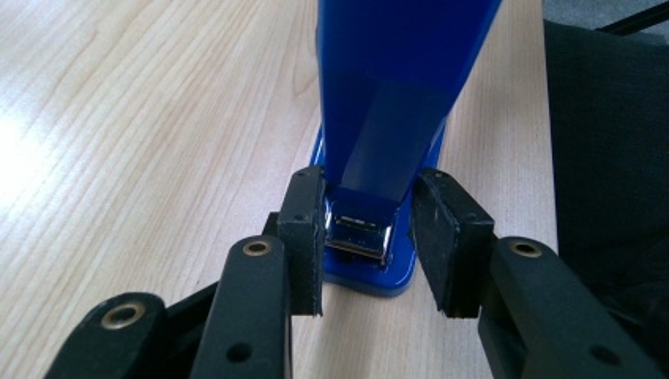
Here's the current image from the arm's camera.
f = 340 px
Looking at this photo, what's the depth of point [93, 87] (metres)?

0.180 m.

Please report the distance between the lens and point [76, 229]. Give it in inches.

5.6 in.

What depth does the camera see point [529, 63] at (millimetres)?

191 mm.

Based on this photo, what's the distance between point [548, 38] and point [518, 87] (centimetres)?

9.1 cm.

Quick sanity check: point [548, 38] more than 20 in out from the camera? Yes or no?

No.

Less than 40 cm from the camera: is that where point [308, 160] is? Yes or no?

Yes.

